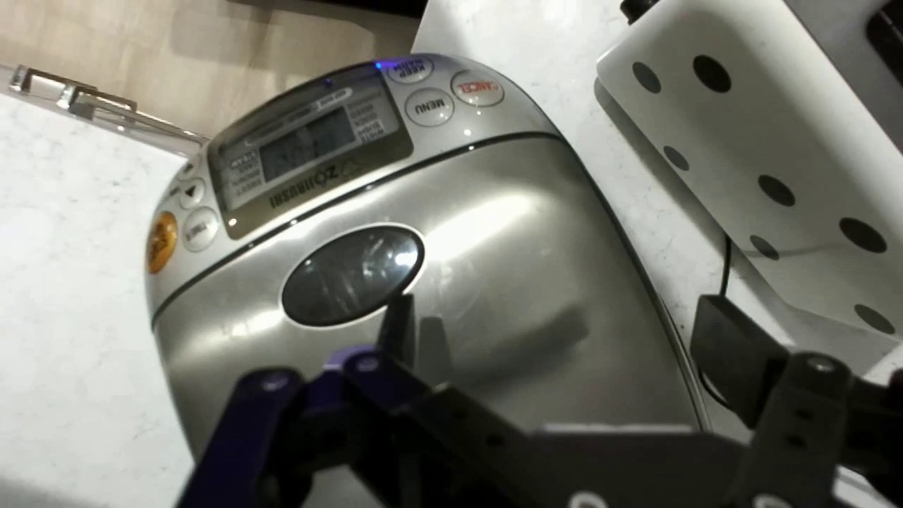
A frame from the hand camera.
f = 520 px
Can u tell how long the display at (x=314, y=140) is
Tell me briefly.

Roughly 1.6 inches.

